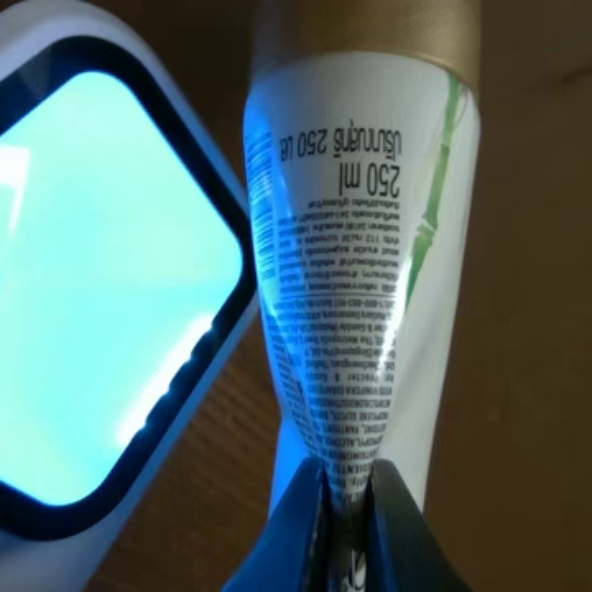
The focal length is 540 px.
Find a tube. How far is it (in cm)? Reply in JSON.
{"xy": [360, 125], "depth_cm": 9.5}
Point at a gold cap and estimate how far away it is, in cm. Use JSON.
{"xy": [426, 30], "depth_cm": 9.9}
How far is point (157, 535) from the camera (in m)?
0.204
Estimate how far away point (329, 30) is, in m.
0.097
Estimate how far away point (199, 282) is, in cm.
12.6
